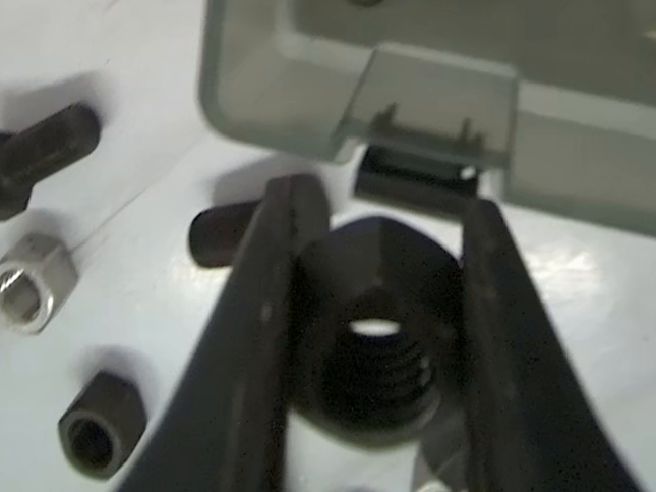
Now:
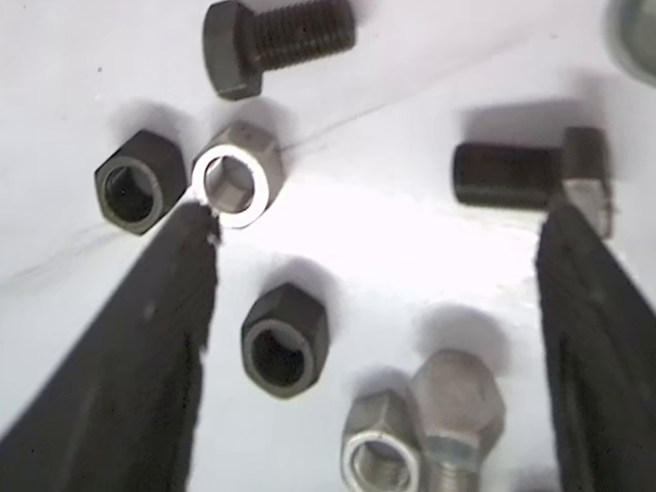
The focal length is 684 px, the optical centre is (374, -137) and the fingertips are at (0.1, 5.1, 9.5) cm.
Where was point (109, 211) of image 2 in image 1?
out of view
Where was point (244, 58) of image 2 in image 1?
out of view
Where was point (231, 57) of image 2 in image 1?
out of view
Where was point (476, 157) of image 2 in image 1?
[204, 225]
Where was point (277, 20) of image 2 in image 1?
[20, 143]
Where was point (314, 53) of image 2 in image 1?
[57, 164]
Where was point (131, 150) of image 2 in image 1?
out of view
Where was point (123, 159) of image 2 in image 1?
out of view
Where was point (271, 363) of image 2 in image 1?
[87, 449]
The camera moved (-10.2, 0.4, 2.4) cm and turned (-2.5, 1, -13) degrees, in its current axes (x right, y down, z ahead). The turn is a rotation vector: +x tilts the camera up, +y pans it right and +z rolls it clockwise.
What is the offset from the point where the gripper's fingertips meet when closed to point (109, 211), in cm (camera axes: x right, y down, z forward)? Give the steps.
Same point in image 1: out of view, so can't triangulate
Estimated depth ≈ 20.8 cm
Right of the camera ≈ -8.1 cm
Down from the camera ≈ 9.9 cm
From the fingertips = (right, down, depth) - fingertips = (-8.1, 9.9, 20.8) - (0.1, 5.1, 9.5) = (-8.2, 4.8, 11.3) cm
Is that point where the fingertips would close? no
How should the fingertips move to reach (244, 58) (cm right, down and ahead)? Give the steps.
Same point in image 1: out of view, so can't triangulate
Estimated depth ≈ 18.8 cm
Right of the camera ≈ -3.6 cm
Down from the camera ≈ 5.0 cm
From the fingertips = (right, down, depth) - fingertips = (-3.6, 5.0, 18.8) - (0.1, 5.1, 9.5) = (-3.7, -0.1, 9.3) cm
Is that point where the fingertips would close? no
